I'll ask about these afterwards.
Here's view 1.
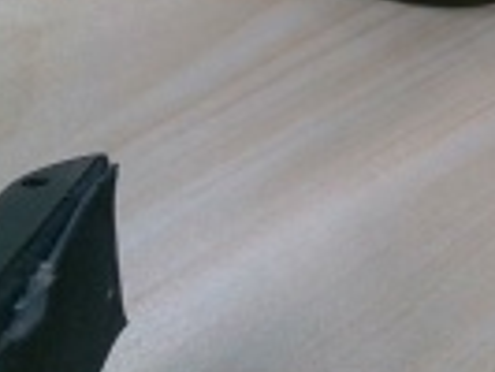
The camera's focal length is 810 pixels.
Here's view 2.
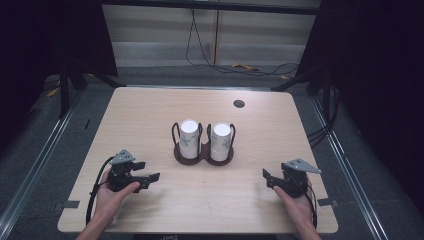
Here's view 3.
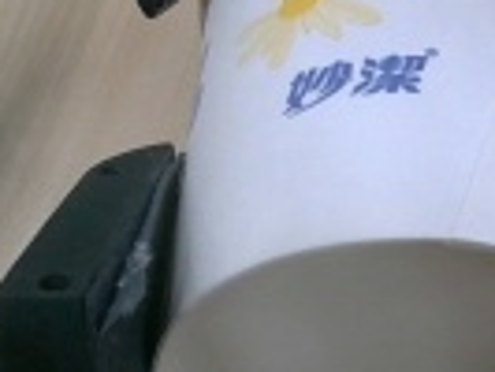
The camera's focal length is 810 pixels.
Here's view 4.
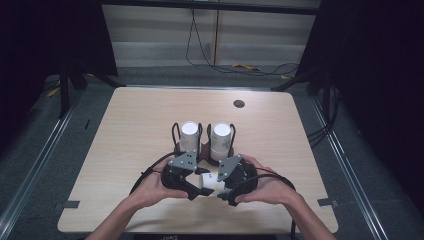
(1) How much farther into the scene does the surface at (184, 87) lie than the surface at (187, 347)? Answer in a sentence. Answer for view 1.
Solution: The camera's distance to the surface at (184, 87) is greater than its distance to the surface at (187, 347) by 2.7 cm.
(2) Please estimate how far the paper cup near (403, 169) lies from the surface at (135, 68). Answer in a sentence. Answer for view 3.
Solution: Measured point to point, the paper cup near (403, 169) and the surface at (135, 68) are 18.7 cm apart.
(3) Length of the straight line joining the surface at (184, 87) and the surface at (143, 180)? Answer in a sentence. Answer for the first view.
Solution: The distance from the surface at (184, 87) to the surface at (143, 180) is 2.3 cm.
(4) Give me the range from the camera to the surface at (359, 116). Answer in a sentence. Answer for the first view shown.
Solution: Looking through the camera, the surface at (359, 116) is about 16.7 cm away.
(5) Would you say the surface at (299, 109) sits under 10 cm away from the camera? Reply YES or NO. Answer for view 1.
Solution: NO.
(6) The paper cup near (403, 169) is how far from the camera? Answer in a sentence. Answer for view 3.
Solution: The paper cup near (403, 169) is at a depth of 7.0 cm.
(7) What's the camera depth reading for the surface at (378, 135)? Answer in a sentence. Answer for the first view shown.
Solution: The range from the camera to the surface at (378, 135) is 16.5 cm.
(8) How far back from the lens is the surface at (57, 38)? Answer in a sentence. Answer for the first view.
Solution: From the lens, the surface at (57, 38) is about 16.5 cm away.
